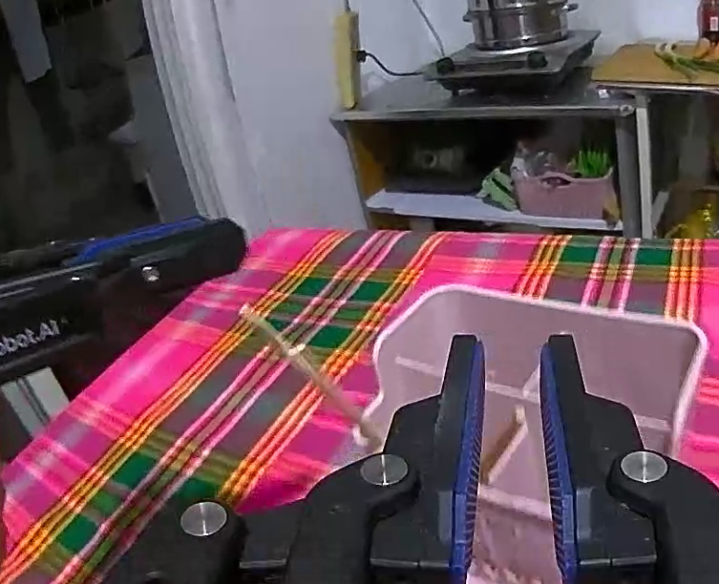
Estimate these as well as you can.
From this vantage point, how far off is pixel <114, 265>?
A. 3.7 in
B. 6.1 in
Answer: B. 6.1 in
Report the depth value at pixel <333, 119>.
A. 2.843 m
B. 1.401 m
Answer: B. 1.401 m
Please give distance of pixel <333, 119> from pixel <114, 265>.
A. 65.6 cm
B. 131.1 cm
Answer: B. 131.1 cm
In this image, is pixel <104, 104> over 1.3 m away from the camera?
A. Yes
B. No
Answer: A. Yes
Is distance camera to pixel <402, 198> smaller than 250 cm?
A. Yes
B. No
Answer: A. Yes
